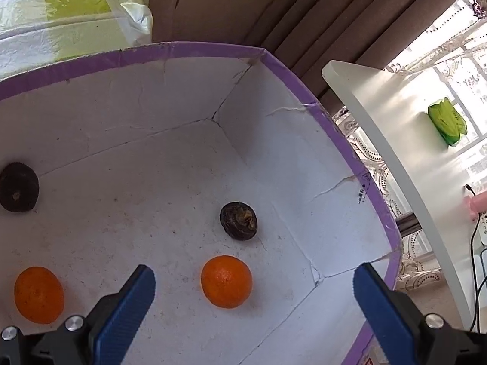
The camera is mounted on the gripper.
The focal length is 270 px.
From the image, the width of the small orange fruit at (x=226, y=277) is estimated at 4 cm.
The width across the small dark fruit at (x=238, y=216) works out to 4 cm.
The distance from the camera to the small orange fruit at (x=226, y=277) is 20 cm.
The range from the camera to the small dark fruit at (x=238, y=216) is 25 cm.
